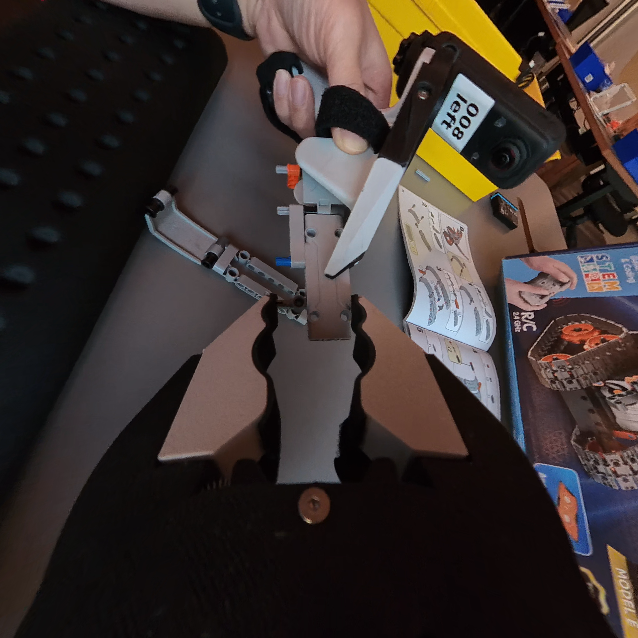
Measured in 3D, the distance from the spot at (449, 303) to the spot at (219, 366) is 24.3 centimeters.
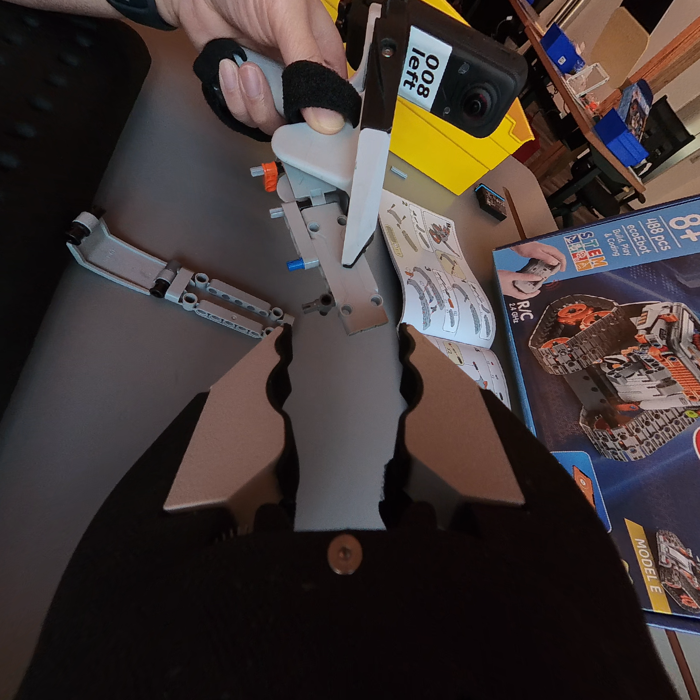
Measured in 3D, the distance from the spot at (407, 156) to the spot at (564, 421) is 34.8 centimeters.
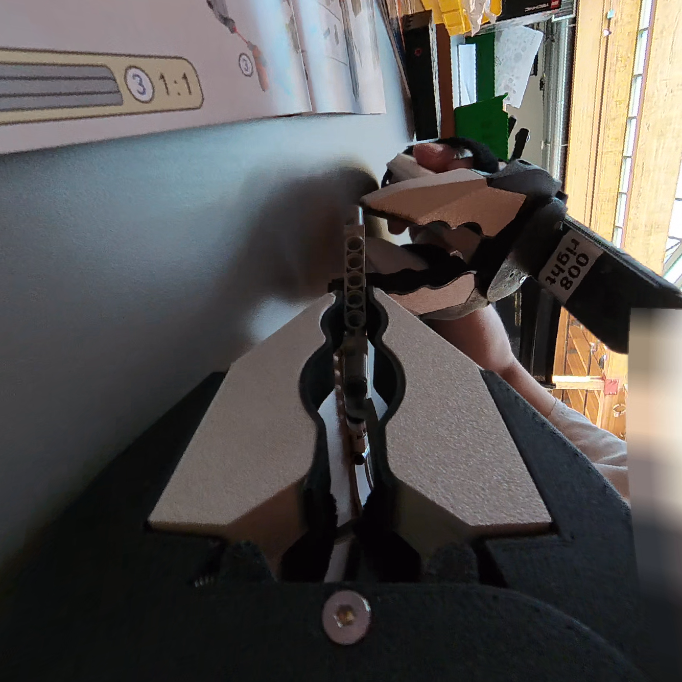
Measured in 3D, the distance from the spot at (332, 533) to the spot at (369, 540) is 4.3 centimeters.
